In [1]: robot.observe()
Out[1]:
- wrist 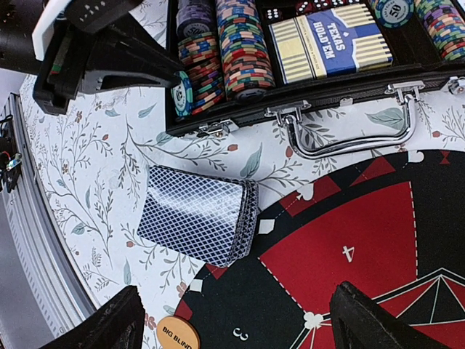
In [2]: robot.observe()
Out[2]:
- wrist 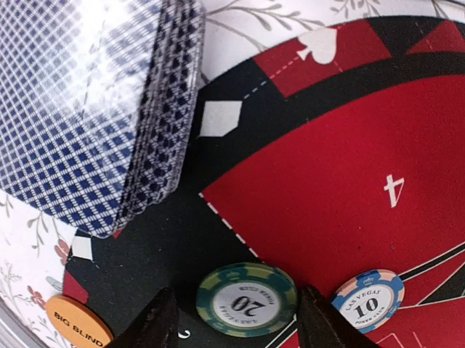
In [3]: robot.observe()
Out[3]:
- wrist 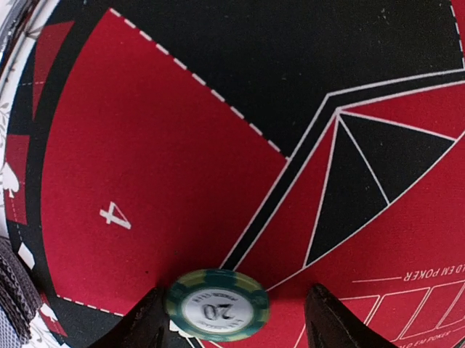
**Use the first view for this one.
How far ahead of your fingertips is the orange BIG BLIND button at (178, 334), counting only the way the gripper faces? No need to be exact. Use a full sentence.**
Ignoring sideways offset, the orange BIG BLIND button at (178, 334) is ahead of the fingertips along the tool axis by 5 cm.

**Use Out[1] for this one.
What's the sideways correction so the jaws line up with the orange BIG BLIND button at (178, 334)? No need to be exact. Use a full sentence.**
In the left-right direction, the orange BIG BLIND button at (178, 334) is displaced from the claw by 5 cm to the left.

